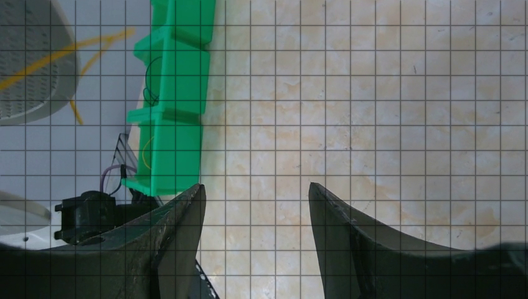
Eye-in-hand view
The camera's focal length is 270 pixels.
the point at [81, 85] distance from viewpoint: 628 millimeters
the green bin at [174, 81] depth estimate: 398 millimeters
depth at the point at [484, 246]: 182 millimeters
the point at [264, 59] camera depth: 353 millimeters
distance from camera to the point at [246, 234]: 352 millimeters
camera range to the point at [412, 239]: 77 millimeters
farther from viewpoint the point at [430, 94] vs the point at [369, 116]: the point at [369, 116]
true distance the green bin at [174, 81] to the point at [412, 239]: 387 millimeters
